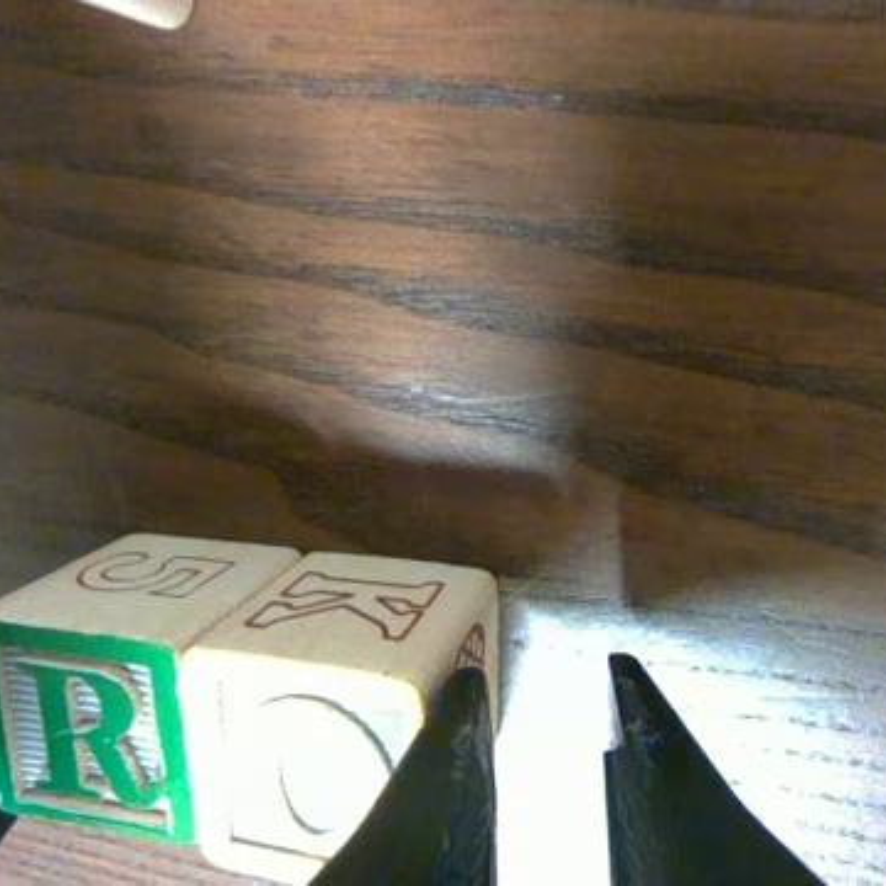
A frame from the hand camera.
**Question:** Sideways, where's the block @ [82, 638] compared to the fingertips? (Unit: cm) Use signs: + is left.
**Answer:** 5.1

**Question:** Looking at the wrist camera feed, what's the up/down separation between the block @ [82, 638] and the gripper's pointing line? (Unit: cm) Use signs: + is down.
**Answer:** -1.2

